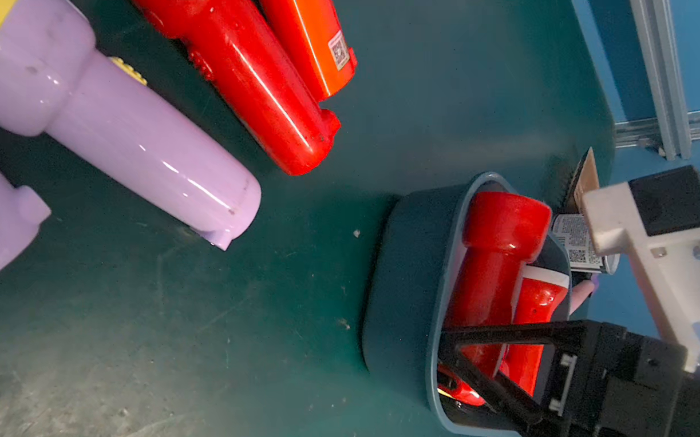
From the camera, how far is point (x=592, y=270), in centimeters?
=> 56.3
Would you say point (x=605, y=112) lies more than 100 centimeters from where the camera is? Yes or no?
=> No
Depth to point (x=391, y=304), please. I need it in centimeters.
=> 26.0
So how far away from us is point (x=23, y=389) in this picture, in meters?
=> 0.129
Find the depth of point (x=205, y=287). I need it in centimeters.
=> 18.7
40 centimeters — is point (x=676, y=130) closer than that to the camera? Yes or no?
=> No
